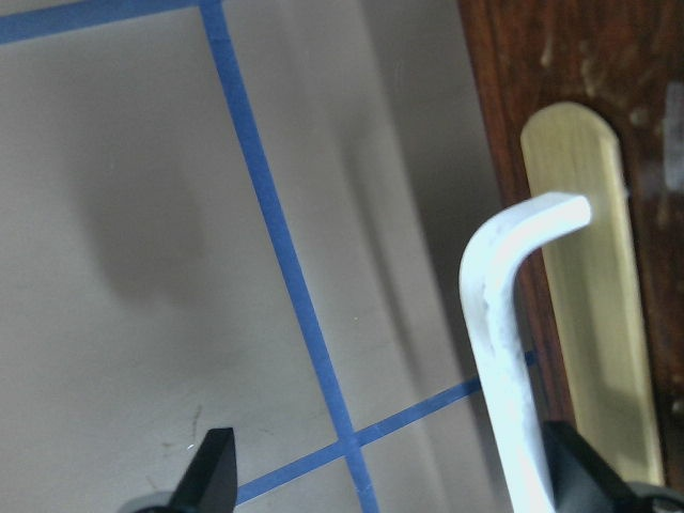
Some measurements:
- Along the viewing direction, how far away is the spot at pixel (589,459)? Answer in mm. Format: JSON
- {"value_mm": 118}
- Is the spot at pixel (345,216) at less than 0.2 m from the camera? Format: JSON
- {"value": false}
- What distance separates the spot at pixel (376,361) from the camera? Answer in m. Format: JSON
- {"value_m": 0.292}
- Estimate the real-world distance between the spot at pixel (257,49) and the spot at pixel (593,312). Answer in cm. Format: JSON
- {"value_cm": 19.0}
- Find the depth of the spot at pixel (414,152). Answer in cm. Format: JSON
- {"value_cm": 27.7}
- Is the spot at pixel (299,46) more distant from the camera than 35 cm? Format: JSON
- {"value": false}
